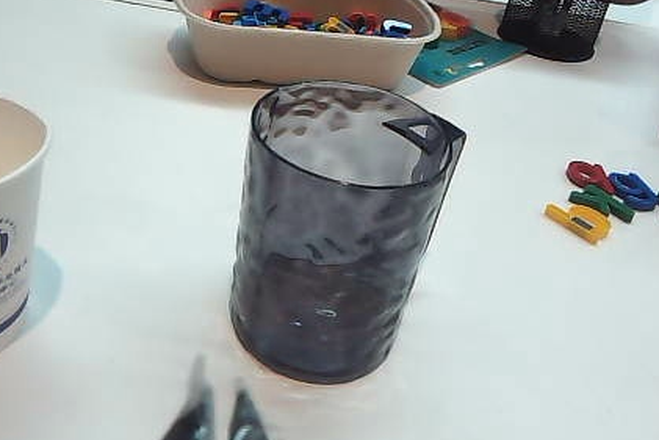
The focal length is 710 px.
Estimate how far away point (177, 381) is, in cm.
27.2
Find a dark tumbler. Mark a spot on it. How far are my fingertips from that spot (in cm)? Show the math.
Where the fingertips would meet: pixel (219, 400), depth ≈ 9.6 cm
Dark tumbler: pixel (351, 163), depth ≈ 31.2 cm
Forward = object depth − fingertip depth = 31.2 − 9.6 = 21.6 cm
Right of the fingertips ≈ 3.8 cm
Down from the fingertips ≈ -1.9 cm
Straight-line distance = √(forward² + right² + down²) = √(21.6² + 3.8² + (-1.9)²) = 22.0 cm
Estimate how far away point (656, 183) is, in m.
0.447
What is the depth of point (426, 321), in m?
0.317
